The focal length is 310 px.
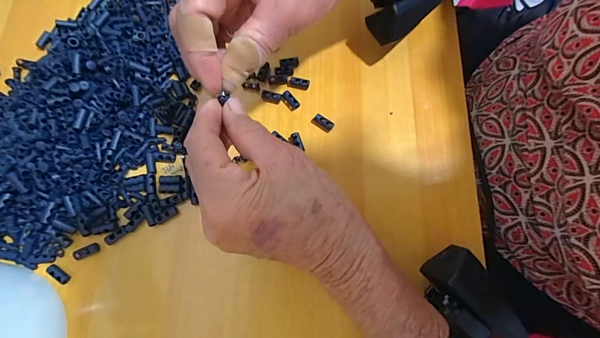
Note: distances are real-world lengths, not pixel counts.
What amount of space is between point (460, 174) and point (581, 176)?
0.246 feet

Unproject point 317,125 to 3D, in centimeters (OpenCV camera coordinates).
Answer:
(1.5, -3.9, 27.8)

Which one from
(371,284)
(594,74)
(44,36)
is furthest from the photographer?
(44,36)

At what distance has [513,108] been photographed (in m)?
0.283

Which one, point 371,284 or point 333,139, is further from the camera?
point 333,139

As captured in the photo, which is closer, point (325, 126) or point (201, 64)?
point (201, 64)

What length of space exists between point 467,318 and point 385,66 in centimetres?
21.7

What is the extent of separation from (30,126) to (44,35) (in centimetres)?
11.5

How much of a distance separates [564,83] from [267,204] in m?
0.244

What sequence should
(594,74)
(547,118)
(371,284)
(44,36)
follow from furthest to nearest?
(44,36), (547,118), (594,74), (371,284)

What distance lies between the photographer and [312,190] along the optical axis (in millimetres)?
167

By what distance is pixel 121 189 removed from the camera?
0.847 feet

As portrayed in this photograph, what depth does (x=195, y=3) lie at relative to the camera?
0.165 metres

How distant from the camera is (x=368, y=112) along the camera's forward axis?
285 millimetres

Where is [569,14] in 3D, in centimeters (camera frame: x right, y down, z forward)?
(20.4, -11.7, 24.4)

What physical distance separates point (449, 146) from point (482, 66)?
0.148m

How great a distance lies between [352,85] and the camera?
294 millimetres

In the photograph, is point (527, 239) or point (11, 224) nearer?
point (11, 224)

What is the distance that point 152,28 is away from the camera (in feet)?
0.994

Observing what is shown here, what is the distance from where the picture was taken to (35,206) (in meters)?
0.245

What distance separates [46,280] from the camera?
24.1 cm

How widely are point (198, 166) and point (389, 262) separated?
0.116 m

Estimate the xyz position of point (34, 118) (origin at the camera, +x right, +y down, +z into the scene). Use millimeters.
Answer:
(-225, -43, 252)
